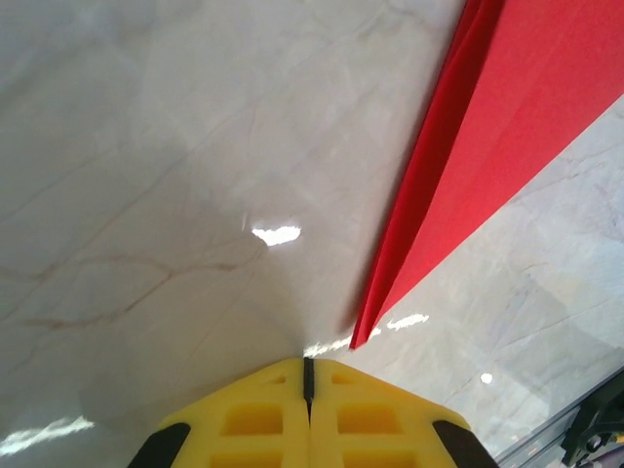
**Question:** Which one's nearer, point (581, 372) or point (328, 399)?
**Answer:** Point (328, 399), by the look of it.

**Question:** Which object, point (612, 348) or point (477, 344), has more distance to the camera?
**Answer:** Point (612, 348) is the farther one.

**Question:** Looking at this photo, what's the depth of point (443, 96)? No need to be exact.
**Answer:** 3 in.

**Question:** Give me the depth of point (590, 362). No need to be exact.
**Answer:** 10 in from the camera.

